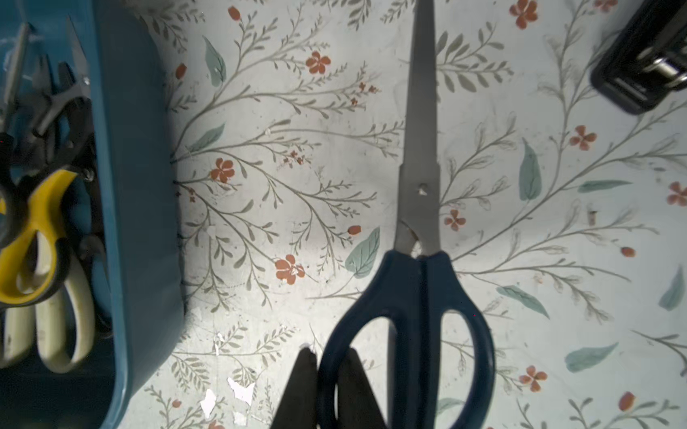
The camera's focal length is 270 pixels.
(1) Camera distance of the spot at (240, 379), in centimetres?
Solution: From the viewpoint of this photo, the spot at (240, 379) is 18.5 centimetres away.
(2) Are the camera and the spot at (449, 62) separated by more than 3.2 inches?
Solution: yes
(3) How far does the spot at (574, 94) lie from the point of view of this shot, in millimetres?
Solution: Measured from the camera, the spot at (574, 94) is 173 millimetres away.
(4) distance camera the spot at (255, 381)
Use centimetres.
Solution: The spot at (255, 381) lies at roughly 18.5 centimetres from the camera.
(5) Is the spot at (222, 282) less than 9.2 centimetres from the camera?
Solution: no
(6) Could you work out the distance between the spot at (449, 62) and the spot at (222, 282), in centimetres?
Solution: The straight-line distance between the spot at (449, 62) and the spot at (222, 282) is 20.1 centimetres.
